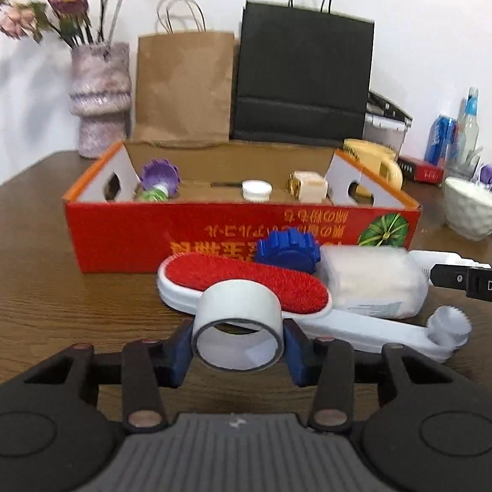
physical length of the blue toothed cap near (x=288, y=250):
2.0 inches
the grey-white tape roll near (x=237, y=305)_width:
1.5 inches
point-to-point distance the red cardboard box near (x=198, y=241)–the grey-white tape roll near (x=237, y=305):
5.3 inches
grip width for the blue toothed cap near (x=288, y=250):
1.3 inches
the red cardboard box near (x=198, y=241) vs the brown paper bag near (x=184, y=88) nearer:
The red cardboard box
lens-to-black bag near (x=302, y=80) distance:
20.6 inches
